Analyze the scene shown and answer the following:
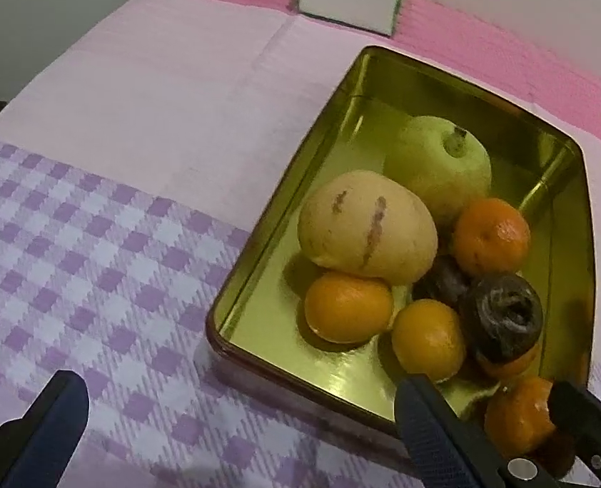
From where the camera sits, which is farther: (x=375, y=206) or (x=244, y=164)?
(x=244, y=164)

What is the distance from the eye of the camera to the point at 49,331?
0.193 metres

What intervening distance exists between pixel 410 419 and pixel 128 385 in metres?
0.139

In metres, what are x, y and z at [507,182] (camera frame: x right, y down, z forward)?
(0.153, -0.045, 0.297)

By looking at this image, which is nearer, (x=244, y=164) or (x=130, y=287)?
(x=130, y=287)

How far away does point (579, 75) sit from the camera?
424 mm

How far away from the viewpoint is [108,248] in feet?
0.734

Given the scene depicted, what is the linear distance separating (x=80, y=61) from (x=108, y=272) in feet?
0.677

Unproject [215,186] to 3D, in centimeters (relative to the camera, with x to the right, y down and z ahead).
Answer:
(-5.0, -3.4, 25.6)

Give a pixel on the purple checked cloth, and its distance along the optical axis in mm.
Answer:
(38, 245), 217 mm

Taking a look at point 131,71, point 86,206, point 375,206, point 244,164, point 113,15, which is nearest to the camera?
point 375,206

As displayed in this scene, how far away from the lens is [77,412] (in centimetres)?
9.3

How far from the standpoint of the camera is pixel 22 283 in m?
0.204

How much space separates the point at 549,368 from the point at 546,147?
0.161 metres

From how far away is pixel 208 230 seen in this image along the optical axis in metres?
0.240

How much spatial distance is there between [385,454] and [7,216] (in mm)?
251

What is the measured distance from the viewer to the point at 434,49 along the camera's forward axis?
387 mm

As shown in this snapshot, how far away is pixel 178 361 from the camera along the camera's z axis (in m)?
0.198
